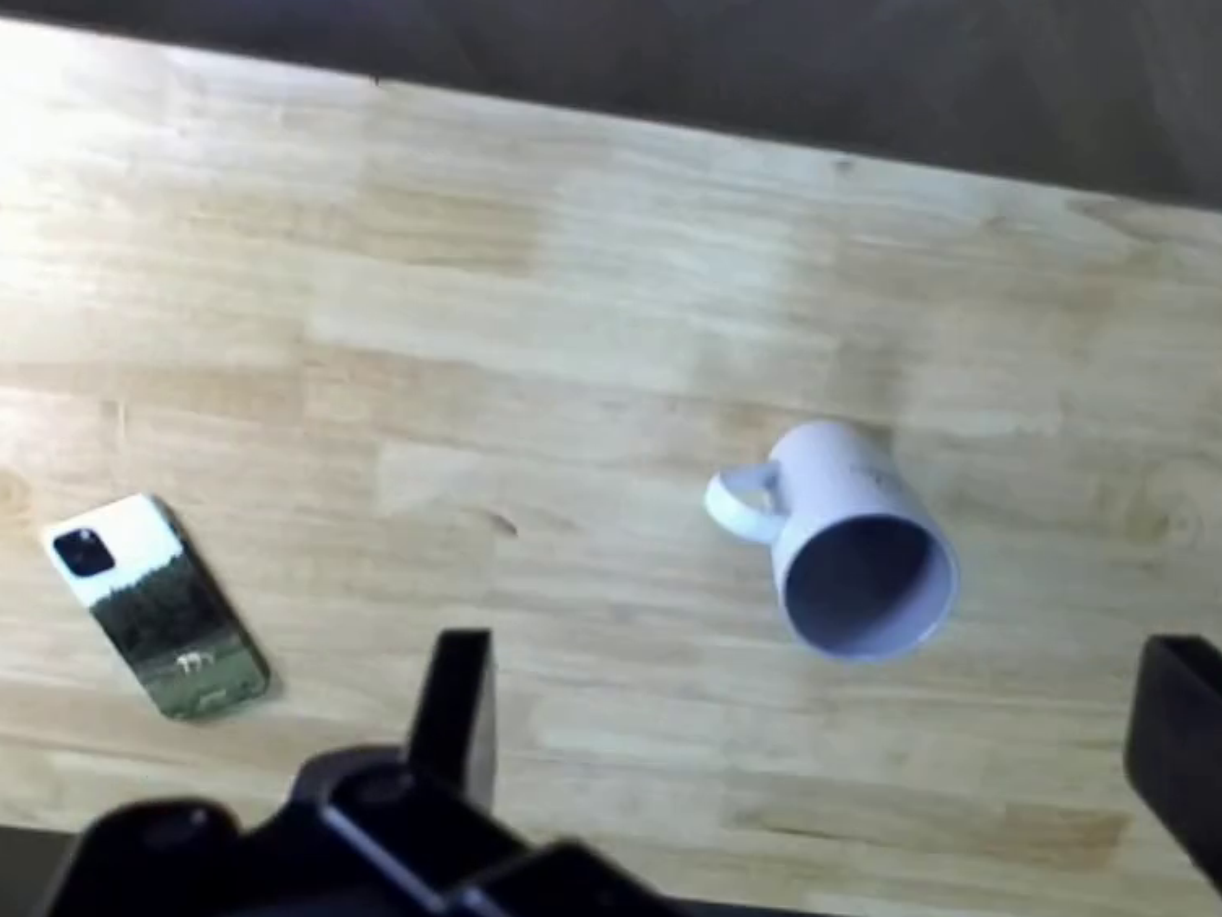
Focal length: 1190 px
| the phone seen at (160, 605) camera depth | 70.7 cm |
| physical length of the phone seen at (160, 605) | 14.9 cm |
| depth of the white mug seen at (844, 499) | 56.0 cm |
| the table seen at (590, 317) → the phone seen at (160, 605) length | 30.9 cm |
